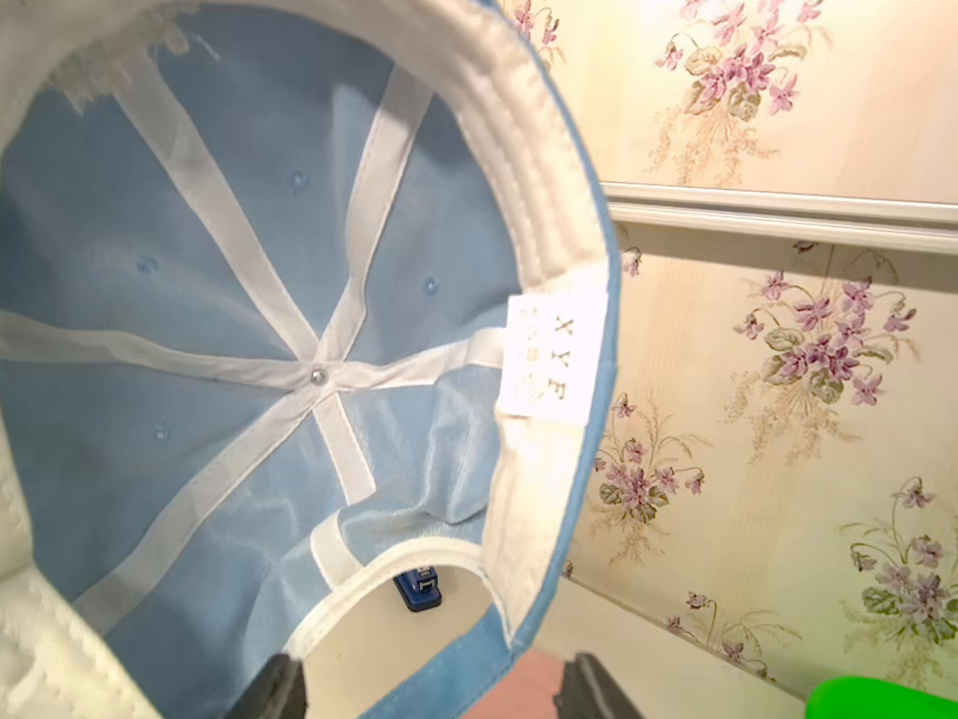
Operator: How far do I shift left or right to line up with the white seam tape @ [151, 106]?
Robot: Left by 0.078 metres
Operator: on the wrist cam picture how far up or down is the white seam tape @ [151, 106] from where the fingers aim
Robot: Up by 0.092 metres
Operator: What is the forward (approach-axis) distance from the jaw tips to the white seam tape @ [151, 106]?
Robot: ~0.096 metres
